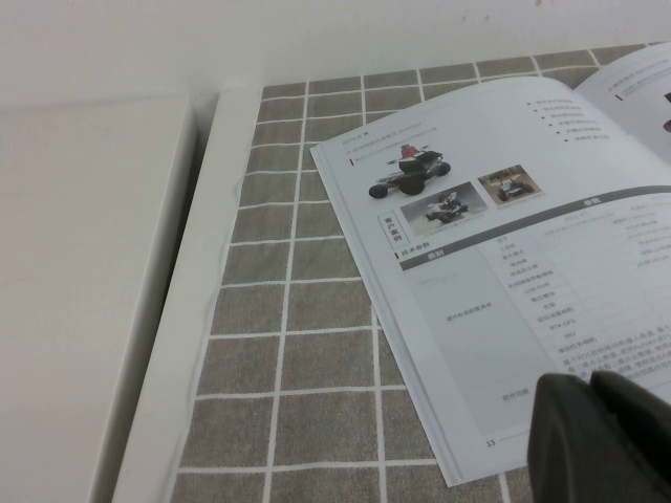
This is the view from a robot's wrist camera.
the point at (x=483, y=204) range from camera ... 0.40 m
the white ledge located at (x=179, y=315) depth from viewpoint ... 0.38 m
camera depth of the point at (x=123, y=86) ... 0.58 m
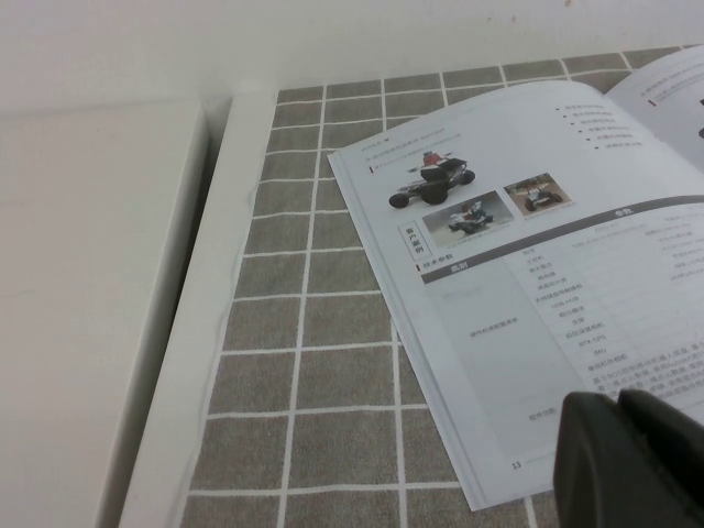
the red-topped rover located at (x=431, y=179) range from camera ... 0.44 m
the counter located at (x=188, y=364) depth from viewpoint ... 0.36 m
camera depth of the point at (x=557, y=388) ... 0.31 m
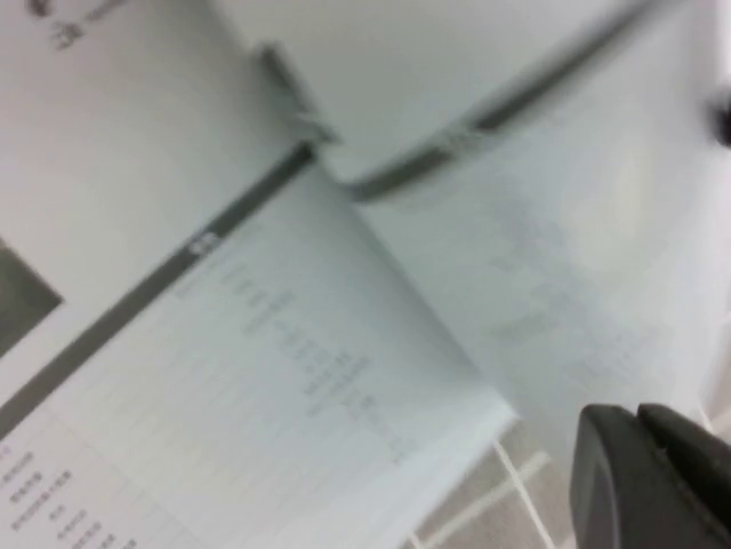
the book located at (x=173, y=344) range from camera ... 0.24 m
the point at (x=529, y=532) depth from viewpoint ... 0.30 m
camera depth of the point at (x=187, y=110) ... 0.24 m
